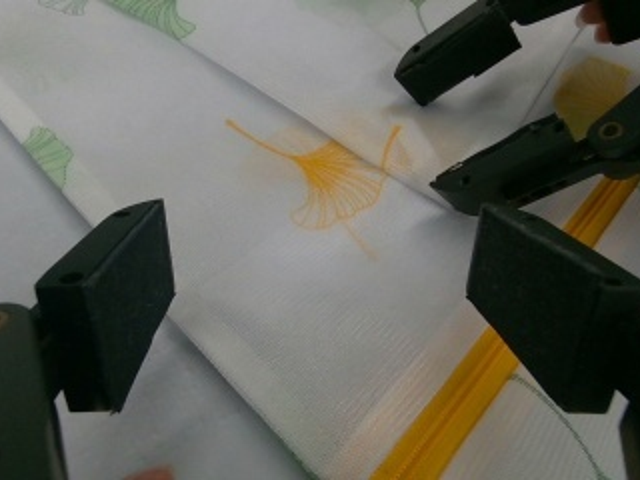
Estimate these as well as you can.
When you look at this picture and think about how far things are from the camera, which would you say is nearer, the spot at <349, 207> or the spot at <529, 433>? Return JSON.
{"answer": "spot at <529, 433>"}
what depth is the spot at <633, 169> at
Measure in centimeters. Return JSON.
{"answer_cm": 12.4}
Guess how far the spot at <241, 349> is from the lens. Measure in centimeters. Return JSON.
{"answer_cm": 11.7}
The spot at <633, 169> and the spot at <359, 365>: distance in centimeters? Return JSON.
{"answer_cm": 9.2}
Tell me how far into the scene the spot at <169, 195> sits, measured from the camera. Measure in centimeters. Return JSON.
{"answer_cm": 13.8}
Find the distance between the spot at <359, 365> and the camera. Measure in centimeters. Return JSON.
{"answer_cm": 12.0}
Let me know the depth of the spot at <219, 299>. Measure in centimeters. Return JSON.
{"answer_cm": 12.3}
